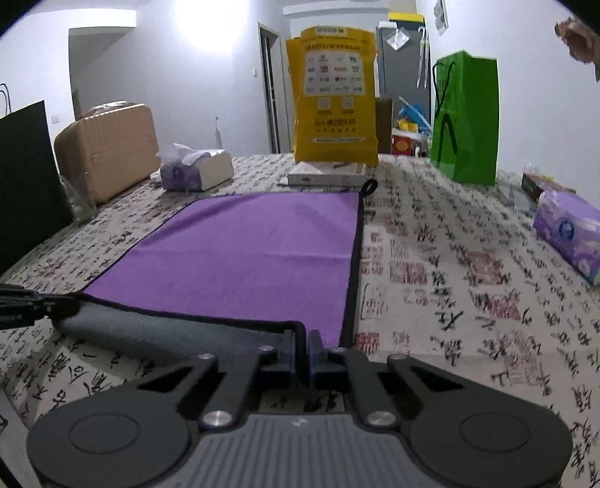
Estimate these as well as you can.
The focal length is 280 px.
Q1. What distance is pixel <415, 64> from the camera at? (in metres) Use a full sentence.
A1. The estimated depth of pixel <415, 64> from the camera is 2.14 m.

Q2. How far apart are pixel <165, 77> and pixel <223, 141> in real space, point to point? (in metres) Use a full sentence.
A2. Taking depth into account, pixel <165, 77> and pixel <223, 141> are 1.15 m apart.

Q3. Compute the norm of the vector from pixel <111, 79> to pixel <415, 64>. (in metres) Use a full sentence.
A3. Pixel <111, 79> and pixel <415, 64> sit about 3.75 m from each other.

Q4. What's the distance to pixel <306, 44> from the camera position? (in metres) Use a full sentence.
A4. Along the camera's viewing axis, pixel <306, 44> is 0.41 m out.

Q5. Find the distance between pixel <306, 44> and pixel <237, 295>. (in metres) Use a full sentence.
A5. A straight line from pixel <306, 44> to pixel <237, 295> would be 0.49 m long.

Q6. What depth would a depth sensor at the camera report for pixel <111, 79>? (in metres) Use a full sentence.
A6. The camera sees pixel <111, 79> at a depth of 2.40 m.

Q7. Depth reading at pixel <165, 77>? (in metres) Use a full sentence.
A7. The distance from the camera to pixel <165, 77> is 2.36 m.

